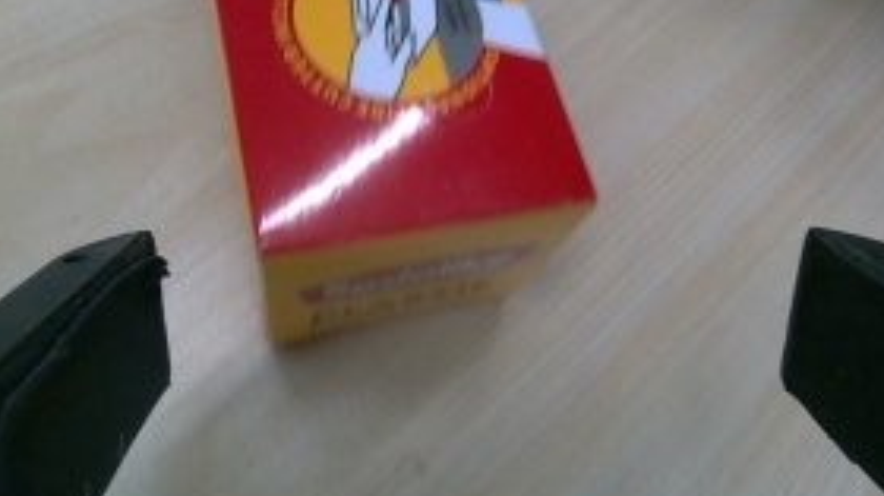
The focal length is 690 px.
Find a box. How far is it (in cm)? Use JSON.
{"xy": [418, 184], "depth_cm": 10.2}
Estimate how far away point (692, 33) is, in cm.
19.8
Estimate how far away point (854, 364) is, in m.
0.081
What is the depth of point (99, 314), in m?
0.076
